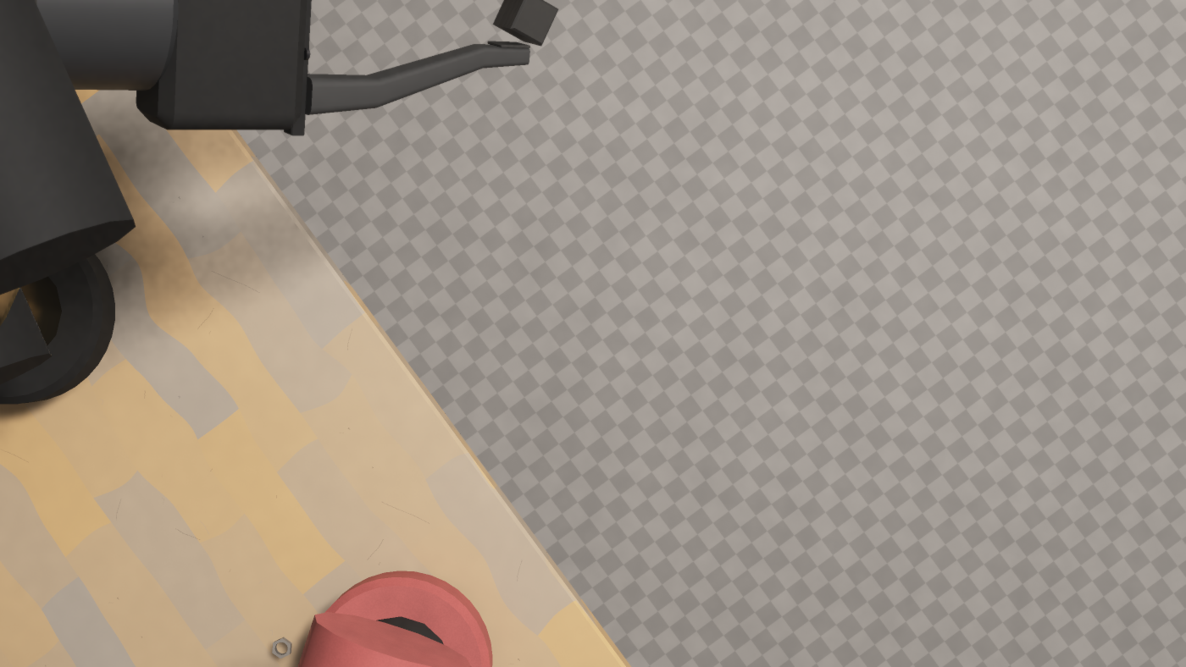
**Question:** Would the block at pixel column 526, row 19 be farther from the viewpoint than the nut at pixel column 277, row 652?
A. Yes
B. No
**Answer:** B

**Question:** Which one is farther, camera-wise: the point at column 638, row 67 or the point at column 72, row 327?
A. the point at column 638, row 67
B. the point at column 72, row 327
**Answer:** A

**Question:** Measure the straight-line distance from the point at column 638, row 67 to the block at pixel column 526, row 19.
A. 170.5 centimetres
B. 104.8 centimetres
C. 277.5 centimetres
**Answer:** B

**Question:** How far off is the point at column 317, row 107 from whoever took this picture?
A. 332.9 centimetres
B. 37.4 centimetres
C. 77.5 centimetres
D. 160.6 centimetres
**Answer:** C

